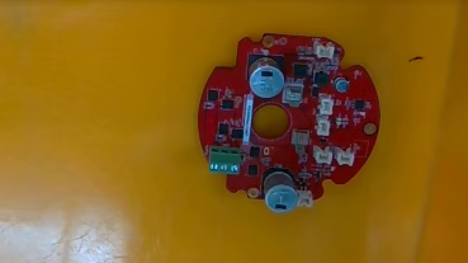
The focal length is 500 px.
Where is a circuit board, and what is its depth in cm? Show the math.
Pixel: (334, 121)
Edges: (225, 183), (341, 61)
Apparent size = √((341 - 225)² + (183 - 61)²) = 168 px
Real size ≈ 8.9 cm
Depth = focal length · real size / apparent size = 500 · 8.9 / 168 = 26.5 cm
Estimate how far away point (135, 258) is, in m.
0.29
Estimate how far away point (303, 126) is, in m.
0.26
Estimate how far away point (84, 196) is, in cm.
27.5
